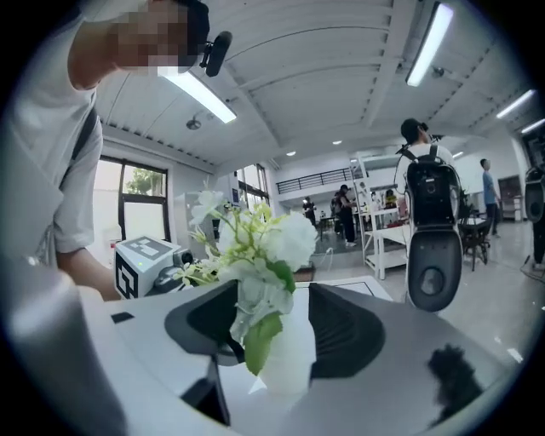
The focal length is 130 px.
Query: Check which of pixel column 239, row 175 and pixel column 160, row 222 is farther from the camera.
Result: pixel column 239, row 175
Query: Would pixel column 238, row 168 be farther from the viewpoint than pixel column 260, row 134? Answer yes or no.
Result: yes
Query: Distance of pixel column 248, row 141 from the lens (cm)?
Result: approximately 254 cm
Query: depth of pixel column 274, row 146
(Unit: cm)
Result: approximately 269 cm
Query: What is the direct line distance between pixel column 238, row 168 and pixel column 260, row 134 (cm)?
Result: approximately 107 cm
